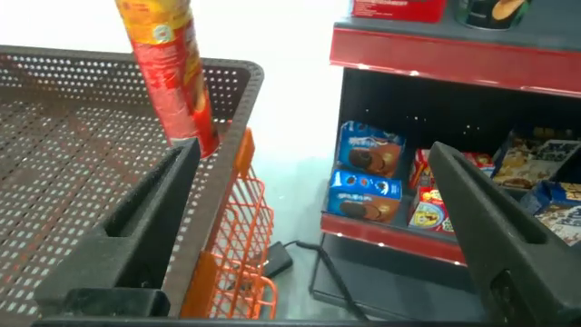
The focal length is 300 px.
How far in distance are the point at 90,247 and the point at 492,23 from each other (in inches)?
14.99

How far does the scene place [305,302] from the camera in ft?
3.260

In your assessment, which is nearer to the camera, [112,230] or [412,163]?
[112,230]

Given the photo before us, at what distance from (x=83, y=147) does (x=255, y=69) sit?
257 millimetres

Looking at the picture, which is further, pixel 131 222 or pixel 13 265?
pixel 13 265

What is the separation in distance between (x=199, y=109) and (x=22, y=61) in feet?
1.056

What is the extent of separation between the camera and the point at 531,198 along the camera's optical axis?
0.500m

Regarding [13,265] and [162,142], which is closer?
[13,265]

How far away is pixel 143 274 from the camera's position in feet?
0.267

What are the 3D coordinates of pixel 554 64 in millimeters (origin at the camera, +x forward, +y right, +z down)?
(284, 254, -100)

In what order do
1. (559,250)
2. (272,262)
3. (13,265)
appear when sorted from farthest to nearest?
(272,262) > (13,265) > (559,250)

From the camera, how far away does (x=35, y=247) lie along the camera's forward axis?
12.07 inches

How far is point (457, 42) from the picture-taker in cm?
30.0

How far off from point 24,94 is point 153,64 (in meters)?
0.358

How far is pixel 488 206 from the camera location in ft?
0.303

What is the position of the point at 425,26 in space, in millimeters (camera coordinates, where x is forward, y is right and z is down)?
(314, 143, -150)

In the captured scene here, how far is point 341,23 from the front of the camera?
0.321 m

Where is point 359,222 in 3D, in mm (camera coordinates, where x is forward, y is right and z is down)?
(601, 139, 113)

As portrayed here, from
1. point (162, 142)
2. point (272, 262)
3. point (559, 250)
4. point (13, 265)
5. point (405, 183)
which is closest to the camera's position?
point (559, 250)

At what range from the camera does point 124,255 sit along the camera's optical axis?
0.244 feet

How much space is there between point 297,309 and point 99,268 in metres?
1.017

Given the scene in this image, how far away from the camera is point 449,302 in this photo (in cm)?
90.3

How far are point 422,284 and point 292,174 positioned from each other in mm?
665
